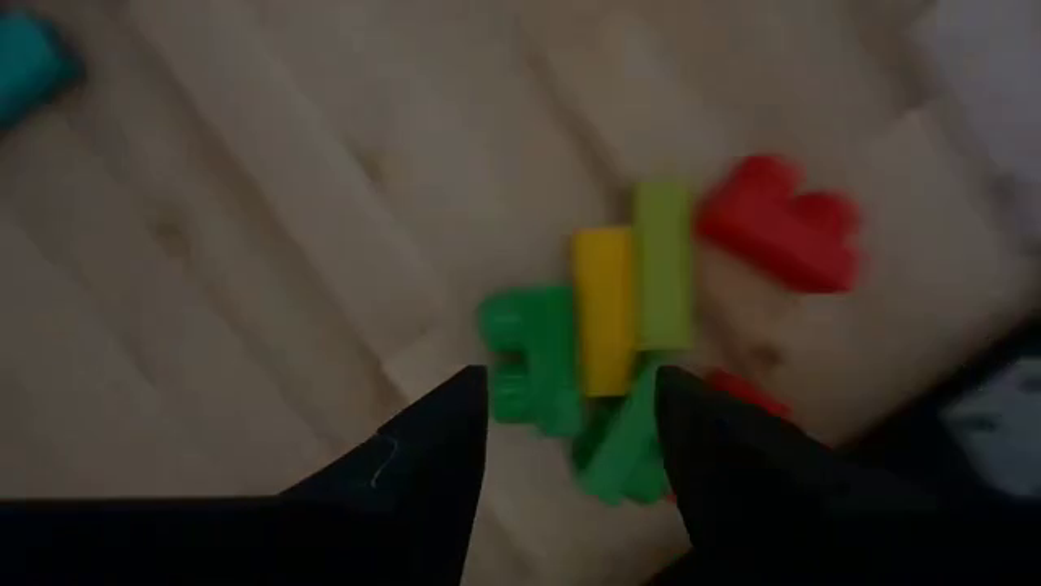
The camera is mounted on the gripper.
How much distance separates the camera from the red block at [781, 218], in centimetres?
21.1 cm, roughly.
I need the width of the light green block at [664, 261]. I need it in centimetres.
Maybe 2.4 cm.
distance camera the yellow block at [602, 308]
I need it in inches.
I'd estimate 9.0 in.
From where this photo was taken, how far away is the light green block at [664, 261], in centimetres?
The camera is 22.8 cm from the light green block at [664, 261].
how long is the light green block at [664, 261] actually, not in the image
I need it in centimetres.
It measures roughly 7.3 cm.
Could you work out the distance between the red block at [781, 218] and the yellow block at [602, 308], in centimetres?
That's roughly 8.0 cm.
